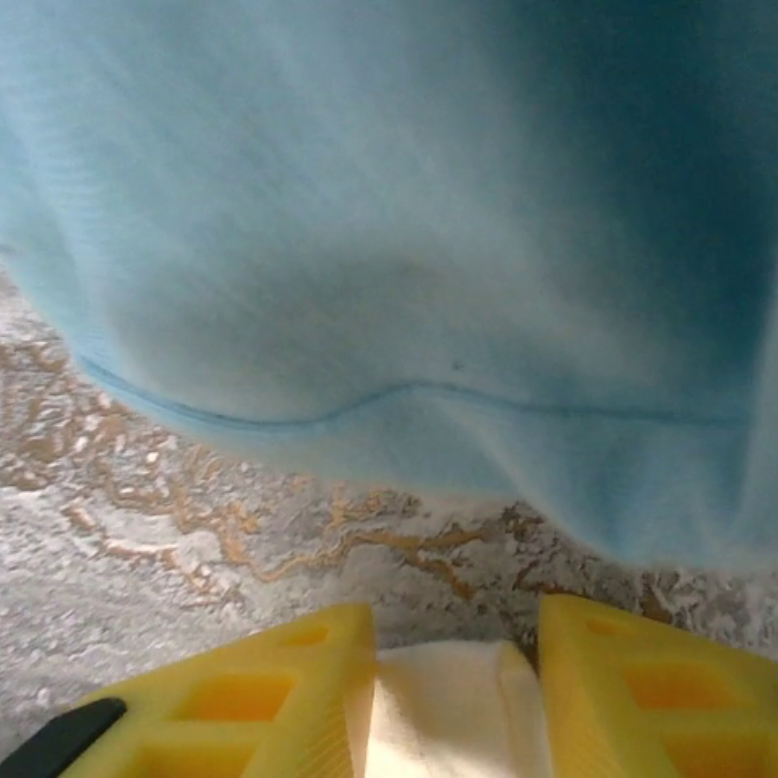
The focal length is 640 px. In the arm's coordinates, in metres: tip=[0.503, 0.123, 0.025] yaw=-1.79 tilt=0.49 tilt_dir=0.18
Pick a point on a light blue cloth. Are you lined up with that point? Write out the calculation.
Light blue cloth: pixel (615, 263)
Where the gripper would land: (461, 620)
Gap right in the image ≈ 0.023 m
Gap up in the image ≈ 0.051 m
Image right, in the arm's axes = (cos(yaw), sin(yaw)) = (cos(-1.79), sin(-1.79)) = (-0.217, -0.976)
Image up, in the arm's axes = (-sin(yaw), cos(yaw)) = (0.976, -0.217)
Move = gap right · image right + gap up · image up = 0.023 · (-0.217, -0.976) + 0.051 · (0.976, -0.217) = (0.045, -0.034) m
Goal = tip + move = (0.503, 0.123) + (0.045, -0.034) = (0.548, 0.089) m
Length of the move = √(0.045² + (-0.034)²) = 0.056 m
Lined up (within 0.02 m)? 0.056 ≥ 0.02, so no
